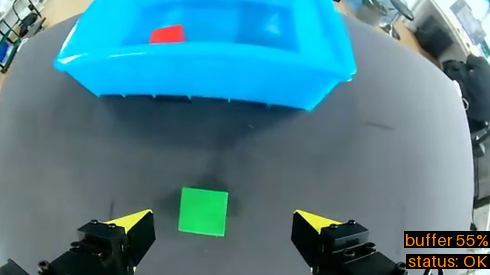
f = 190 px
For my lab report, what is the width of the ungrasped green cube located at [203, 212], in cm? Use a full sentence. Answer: The real-world width of the ungrasped green cube located at [203, 212] is close to 3.0 cm.
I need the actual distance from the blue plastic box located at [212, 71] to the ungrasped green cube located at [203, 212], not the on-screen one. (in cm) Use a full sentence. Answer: Taking depth into account, the blue plastic box located at [212, 71] and the ungrasped green cube located at [203, 212] are 9.1 cm apart.
